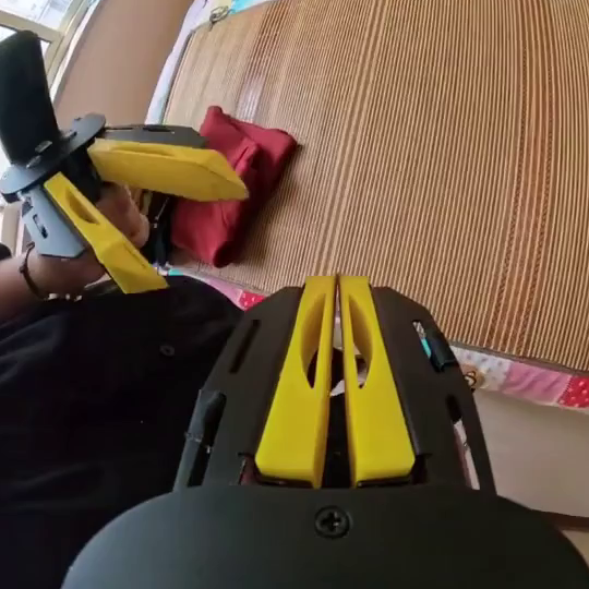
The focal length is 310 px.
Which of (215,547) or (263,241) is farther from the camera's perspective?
(263,241)

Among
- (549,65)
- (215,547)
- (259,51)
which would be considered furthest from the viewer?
(259,51)

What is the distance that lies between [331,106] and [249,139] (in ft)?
0.62

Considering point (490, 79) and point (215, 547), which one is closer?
point (215, 547)

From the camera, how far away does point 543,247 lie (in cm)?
34.9

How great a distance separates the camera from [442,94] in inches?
16.44

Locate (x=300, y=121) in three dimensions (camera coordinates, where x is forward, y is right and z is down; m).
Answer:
(0.569, 0.005, -0.352)

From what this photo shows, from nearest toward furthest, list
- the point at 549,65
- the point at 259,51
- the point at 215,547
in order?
the point at 215,547 → the point at 549,65 → the point at 259,51

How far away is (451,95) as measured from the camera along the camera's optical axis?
41.0cm

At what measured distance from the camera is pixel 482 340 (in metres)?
0.40

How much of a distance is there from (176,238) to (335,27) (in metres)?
0.60

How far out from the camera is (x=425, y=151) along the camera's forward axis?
440mm

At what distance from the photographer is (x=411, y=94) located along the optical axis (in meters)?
0.45

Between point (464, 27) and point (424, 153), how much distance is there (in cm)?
28.7

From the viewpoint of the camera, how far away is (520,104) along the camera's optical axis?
34.7 cm

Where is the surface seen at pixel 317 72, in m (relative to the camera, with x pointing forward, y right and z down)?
(0.544, 0.037, -0.465)

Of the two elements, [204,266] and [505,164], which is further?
[204,266]

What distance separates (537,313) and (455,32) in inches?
20.72

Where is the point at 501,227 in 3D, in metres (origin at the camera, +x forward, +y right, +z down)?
(0.384, 0.307, -0.101)

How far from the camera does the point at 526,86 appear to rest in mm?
338

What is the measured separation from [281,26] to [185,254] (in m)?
0.62

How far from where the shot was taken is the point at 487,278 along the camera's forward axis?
39.9 cm

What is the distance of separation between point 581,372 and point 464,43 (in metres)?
0.60
